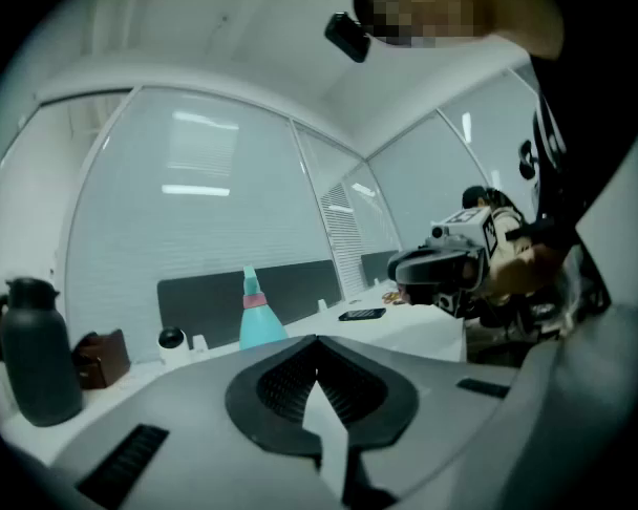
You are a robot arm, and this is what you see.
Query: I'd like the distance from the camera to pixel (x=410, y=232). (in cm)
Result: approx. 128.3 cm
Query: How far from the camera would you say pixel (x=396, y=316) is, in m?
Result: approx. 0.392 m
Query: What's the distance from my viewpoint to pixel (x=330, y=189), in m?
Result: approx. 1.031 m
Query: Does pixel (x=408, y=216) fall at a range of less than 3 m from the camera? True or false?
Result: true
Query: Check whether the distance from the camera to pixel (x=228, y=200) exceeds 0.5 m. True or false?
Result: true
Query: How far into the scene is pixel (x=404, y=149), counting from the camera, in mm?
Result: approx. 1209 mm
